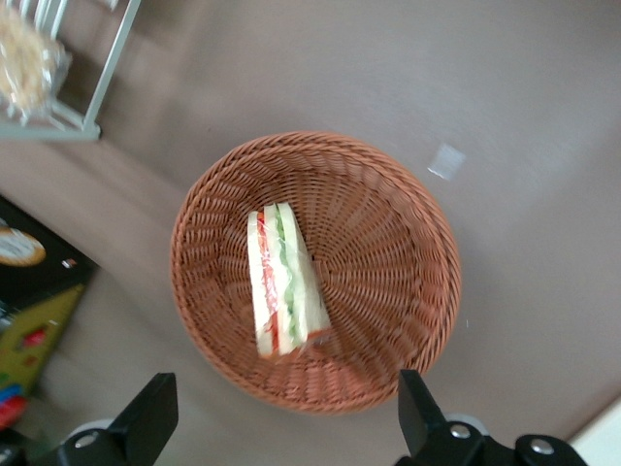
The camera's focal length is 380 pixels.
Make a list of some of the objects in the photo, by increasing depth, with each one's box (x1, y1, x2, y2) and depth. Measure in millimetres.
- plastic food package: [247, 203, 330, 358]; 327 mm
- brown wicker basket: [172, 132, 461, 414]; 399 mm
- black and yellow box: [0, 196, 94, 396]; 419 mm
- white metal rack: [0, 0, 141, 141]; 437 mm

